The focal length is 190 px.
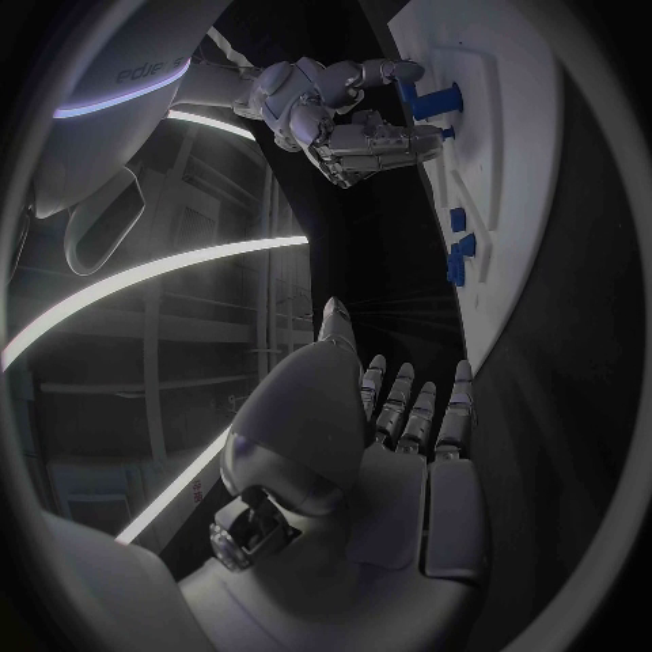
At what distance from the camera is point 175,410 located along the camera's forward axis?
1.679 metres

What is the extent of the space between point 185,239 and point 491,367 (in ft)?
9.223

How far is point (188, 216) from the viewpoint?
1.882 meters

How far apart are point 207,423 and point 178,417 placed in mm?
389

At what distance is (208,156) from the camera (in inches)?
79.17

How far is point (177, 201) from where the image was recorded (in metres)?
1.733

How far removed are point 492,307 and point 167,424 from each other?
2.655 meters

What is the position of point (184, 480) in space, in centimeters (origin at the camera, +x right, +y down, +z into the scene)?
(-108.4, 91.5, 96.1)

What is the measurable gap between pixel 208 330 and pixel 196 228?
3.929ft

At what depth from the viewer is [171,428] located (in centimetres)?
161.2

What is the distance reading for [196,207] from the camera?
1963mm

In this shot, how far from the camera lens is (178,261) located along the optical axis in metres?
1.123

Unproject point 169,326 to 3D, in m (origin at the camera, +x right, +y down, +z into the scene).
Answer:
(-1.553, -0.004, 1.421)

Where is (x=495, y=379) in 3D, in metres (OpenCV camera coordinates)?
(0.155, 0.039, 0.131)

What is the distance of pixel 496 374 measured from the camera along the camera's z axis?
0.424 ft

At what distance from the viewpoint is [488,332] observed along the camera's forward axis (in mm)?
136
